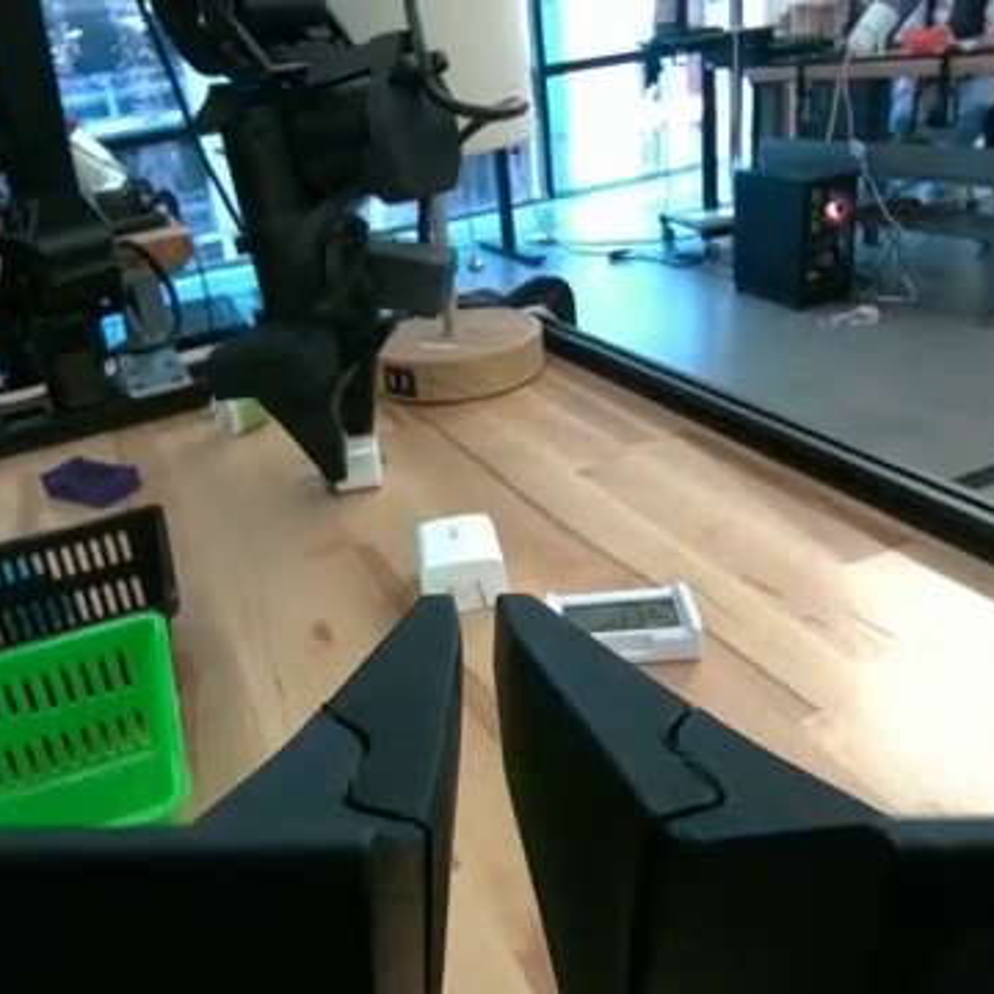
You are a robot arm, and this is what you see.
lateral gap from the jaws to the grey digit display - 81 mm right
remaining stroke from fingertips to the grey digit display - 237 mm
